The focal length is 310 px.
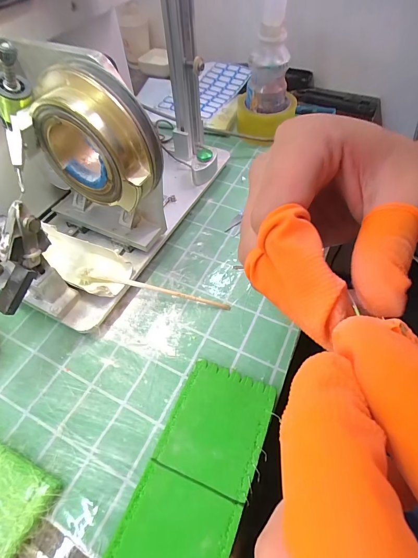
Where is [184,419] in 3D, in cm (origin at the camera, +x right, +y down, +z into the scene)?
(-2.1, 12.1, 26.4)

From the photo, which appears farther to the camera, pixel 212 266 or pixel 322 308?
pixel 212 266

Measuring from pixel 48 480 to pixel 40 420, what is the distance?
0.179 ft

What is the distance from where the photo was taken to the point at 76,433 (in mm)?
271

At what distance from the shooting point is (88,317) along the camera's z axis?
0.318 m

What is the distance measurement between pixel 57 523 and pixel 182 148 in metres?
0.455

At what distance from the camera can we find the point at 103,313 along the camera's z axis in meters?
0.321

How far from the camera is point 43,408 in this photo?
0.939ft

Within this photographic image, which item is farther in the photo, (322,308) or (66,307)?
(66,307)

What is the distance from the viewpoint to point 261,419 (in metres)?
0.261

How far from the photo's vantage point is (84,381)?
301mm

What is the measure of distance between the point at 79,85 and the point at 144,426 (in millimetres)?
286

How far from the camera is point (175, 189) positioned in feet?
1.421

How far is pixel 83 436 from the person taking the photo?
0.269 m

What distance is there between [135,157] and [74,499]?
0.933 ft

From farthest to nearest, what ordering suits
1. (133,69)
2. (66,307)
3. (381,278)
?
(133,69), (66,307), (381,278)

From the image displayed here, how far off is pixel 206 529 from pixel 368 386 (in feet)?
0.722

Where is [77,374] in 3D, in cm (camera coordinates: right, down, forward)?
(-13.1, 9.5, 30.6)

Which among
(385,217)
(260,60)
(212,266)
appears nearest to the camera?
(385,217)

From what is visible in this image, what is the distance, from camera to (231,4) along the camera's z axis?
460 millimetres

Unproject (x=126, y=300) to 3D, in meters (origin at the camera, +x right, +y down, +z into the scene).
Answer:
(-0.095, 0.025, 0.353)

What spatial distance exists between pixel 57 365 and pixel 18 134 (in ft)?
0.704

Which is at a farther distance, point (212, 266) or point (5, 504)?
point (212, 266)
